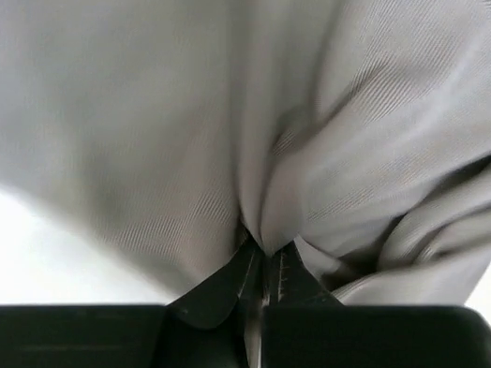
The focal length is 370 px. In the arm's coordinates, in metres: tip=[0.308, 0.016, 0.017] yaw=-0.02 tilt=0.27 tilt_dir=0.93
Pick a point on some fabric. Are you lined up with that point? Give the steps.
Fabric: at (354, 118)
Where the gripper would land: (269, 235)
Error right in the image: about 0.028 m
Error up in the image: about 0.055 m
Image right, in the arm's axes = (cos(yaw), sin(yaw)) = (cos(-0.02), sin(-0.02)) = (1.000, -0.020)
Image up, in the arm's axes = (-sin(yaw), cos(yaw)) = (0.020, 1.000)
Move = error right * image right + error up * image up = 0.028 * (1.000, -0.020) + 0.055 * (0.020, 1.000) = (0.029, 0.054) m
Target = tip + move = (0.308, 0.016) + (0.029, 0.054) = (0.337, 0.070) m
Length of the move = sqrt(0.029^2 + 0.054^2) = 0.061 m
Lined up (within 0.02 m)? 0.061 >= 0.02, so no
